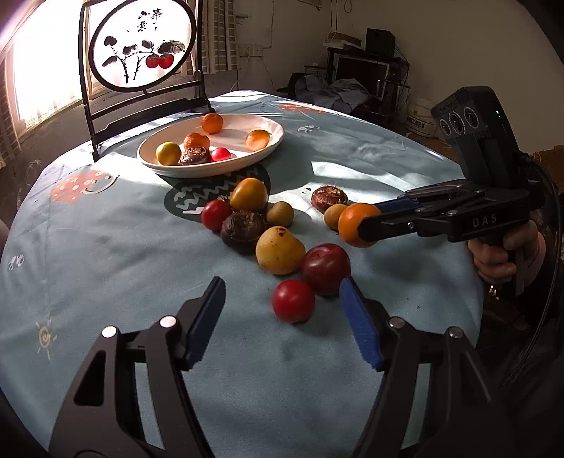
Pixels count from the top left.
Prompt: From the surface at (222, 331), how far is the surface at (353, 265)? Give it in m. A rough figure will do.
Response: around 0.12m

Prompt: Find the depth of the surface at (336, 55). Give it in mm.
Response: around 1293mm

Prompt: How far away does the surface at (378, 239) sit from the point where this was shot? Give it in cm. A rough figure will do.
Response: around 15cm

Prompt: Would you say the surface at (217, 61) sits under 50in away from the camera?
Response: yes

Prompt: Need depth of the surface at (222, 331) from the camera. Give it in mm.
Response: around 137mm

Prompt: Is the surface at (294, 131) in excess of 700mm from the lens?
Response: no

